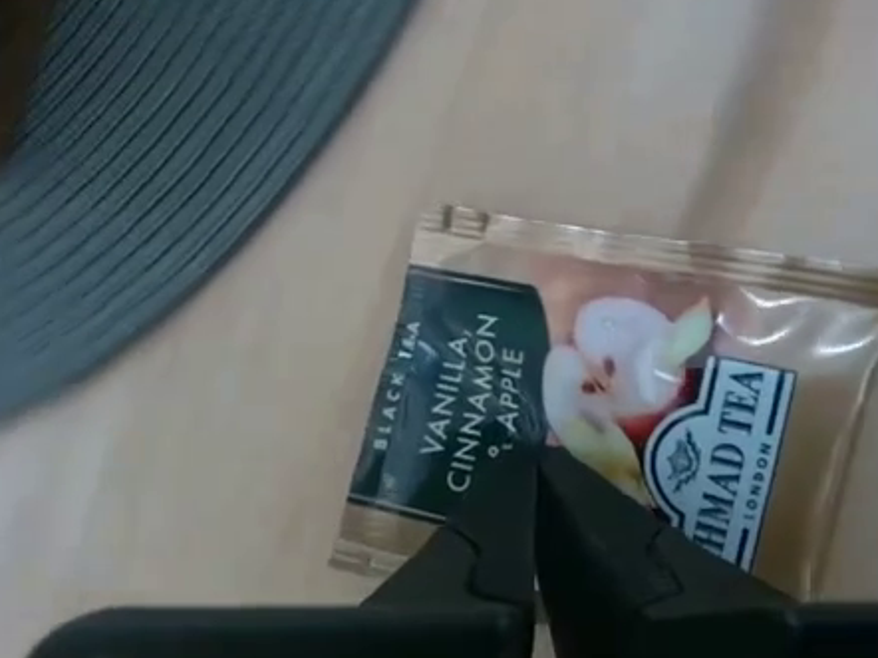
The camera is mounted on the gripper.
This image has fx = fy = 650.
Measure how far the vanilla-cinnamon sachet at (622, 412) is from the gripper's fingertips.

approx. 2.0cm

